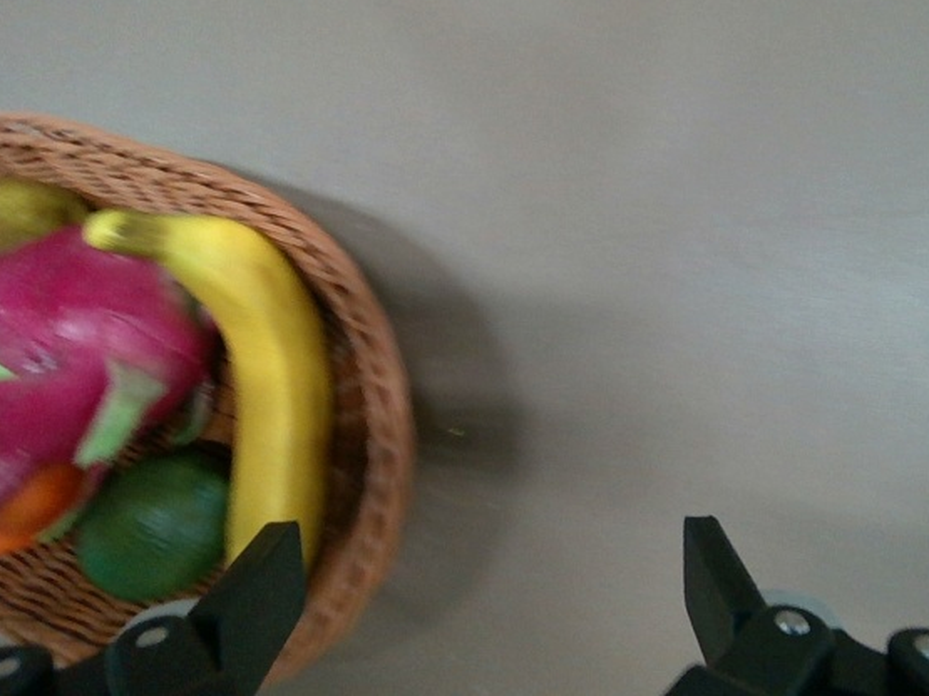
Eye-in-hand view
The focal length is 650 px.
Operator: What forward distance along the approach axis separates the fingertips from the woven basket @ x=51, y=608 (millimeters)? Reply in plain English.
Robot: Along the tool axis, the woven basket @ x=51, y=608 sits beyond the tool tip by 155 millimeters.
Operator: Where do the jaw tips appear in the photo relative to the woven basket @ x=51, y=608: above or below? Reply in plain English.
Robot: The jaw tips appear above the woven basket @ x=51, y=608 in the photo.
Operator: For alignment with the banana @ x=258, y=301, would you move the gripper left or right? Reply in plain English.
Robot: With respect to the fingers, the banana @ x=258, y=301 is located on the left.
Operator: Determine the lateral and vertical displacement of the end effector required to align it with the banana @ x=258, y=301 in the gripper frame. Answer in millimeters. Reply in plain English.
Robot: Aligning the claw with the banana @ x=258, y=301 in the gripper's own frame takes 109 millimeters left and 44 millimeters up.
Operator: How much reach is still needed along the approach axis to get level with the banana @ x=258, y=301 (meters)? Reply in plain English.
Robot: The fingertips would draw level with the banana @ x=258, y=301 after a forward move of 0.125 meters.
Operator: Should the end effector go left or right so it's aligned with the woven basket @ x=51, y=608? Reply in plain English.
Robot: Compared with the jaws, the woven basket @ x=51, y=608 is off to the left.
